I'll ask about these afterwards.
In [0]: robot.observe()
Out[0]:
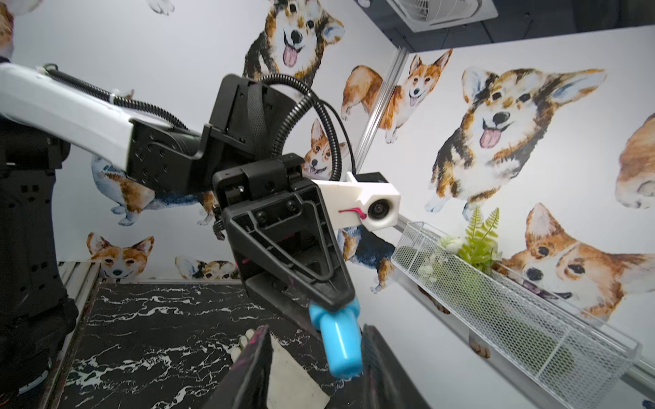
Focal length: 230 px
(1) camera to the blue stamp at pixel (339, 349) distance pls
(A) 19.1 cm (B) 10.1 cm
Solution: B
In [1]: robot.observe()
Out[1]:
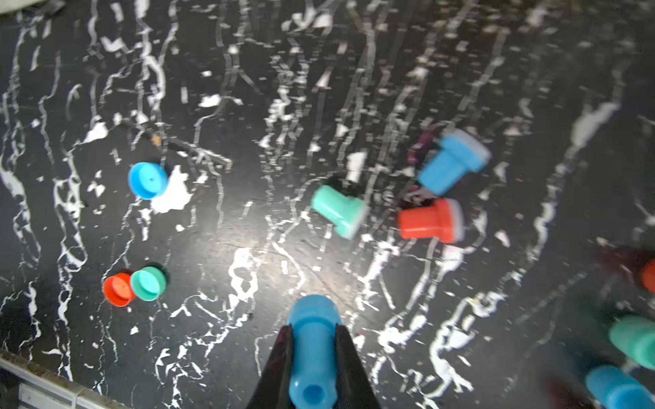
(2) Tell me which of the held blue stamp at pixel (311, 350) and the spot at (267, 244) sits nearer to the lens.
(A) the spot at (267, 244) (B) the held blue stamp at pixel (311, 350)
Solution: B
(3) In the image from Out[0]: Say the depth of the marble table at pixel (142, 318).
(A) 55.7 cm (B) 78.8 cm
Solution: A
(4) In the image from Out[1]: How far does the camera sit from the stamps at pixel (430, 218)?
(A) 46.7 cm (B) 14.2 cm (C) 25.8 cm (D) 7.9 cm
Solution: B
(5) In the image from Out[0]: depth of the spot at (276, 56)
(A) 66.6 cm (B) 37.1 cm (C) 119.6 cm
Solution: A
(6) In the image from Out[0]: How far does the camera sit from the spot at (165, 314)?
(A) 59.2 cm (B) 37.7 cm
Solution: A
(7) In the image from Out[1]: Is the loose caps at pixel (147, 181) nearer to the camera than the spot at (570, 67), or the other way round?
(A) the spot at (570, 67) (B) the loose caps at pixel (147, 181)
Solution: A
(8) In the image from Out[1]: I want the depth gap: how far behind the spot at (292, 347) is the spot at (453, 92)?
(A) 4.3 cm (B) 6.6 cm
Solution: B
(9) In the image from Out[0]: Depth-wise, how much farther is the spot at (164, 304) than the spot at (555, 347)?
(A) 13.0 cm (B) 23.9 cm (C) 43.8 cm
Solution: B
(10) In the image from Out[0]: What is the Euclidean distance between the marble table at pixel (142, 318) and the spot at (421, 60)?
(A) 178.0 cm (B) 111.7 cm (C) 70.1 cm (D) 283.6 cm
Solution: B
